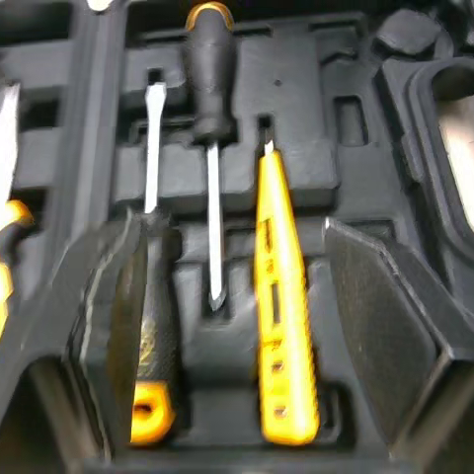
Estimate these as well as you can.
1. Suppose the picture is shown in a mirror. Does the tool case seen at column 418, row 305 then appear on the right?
No.
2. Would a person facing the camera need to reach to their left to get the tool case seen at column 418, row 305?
Yes.
